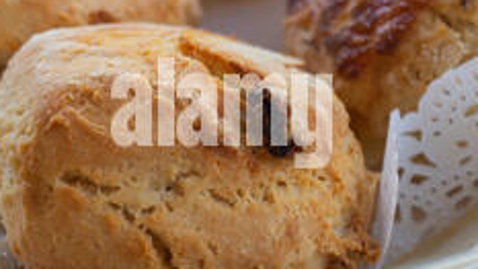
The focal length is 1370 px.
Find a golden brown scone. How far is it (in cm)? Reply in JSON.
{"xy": [165, 189], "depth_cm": 22.9}
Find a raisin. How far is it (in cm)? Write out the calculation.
Position in the image: (267, 128)
Opposite edges: (265, 89), (282, 157)
Span in pixels = √((282 - 265)² + (157 - 89)²) = 70 px
Real span ≈ 1.2 cm
Depth = focal length · real span / span in pixels = 1370 · 1.2 / 70 = 23.5 cm
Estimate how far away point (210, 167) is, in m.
0.23
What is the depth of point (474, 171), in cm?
25.8
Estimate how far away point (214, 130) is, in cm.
22.9
